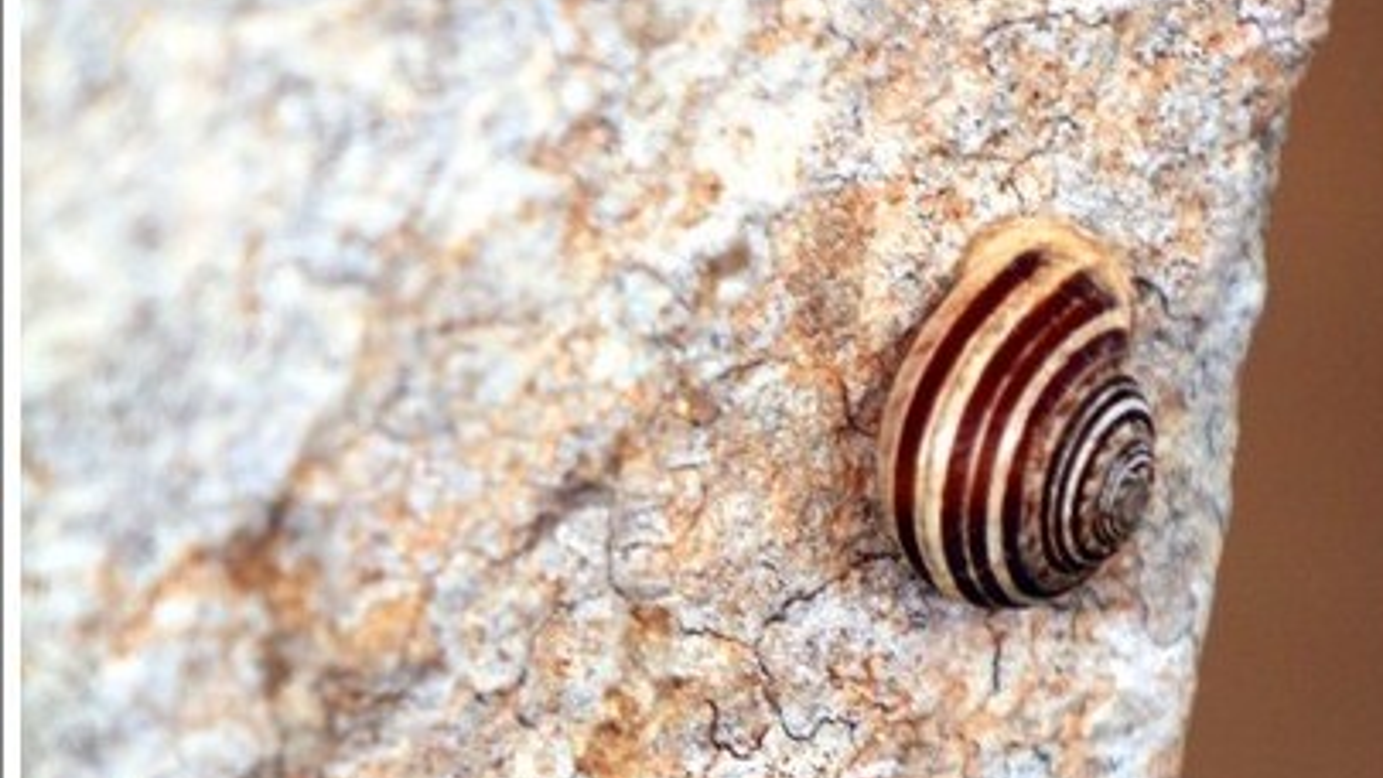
Question: What is the length of the striped snail shell at pixel (1019, 421) at its widest or tallest, whichever is longer, in centimeters?
Answer: 2.0 cm

Question: Compute the depth of the striped snail shell at pixel (1019, 421) in camera coordinates. Use centimeters.
Answer: 21.2 cm

